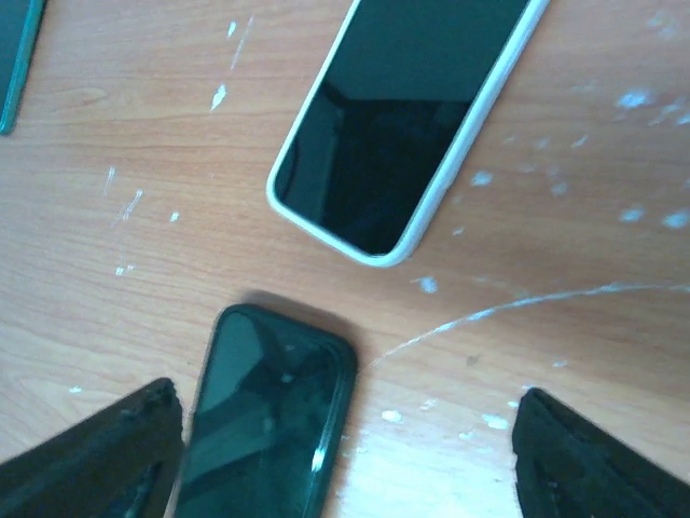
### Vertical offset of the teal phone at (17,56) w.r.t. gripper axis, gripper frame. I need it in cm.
Up by 6.1cm

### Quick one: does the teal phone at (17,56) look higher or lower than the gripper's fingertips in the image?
Higher

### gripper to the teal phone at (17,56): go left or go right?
Left

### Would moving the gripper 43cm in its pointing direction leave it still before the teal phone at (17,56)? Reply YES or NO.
NO

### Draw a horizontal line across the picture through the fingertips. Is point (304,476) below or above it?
Below

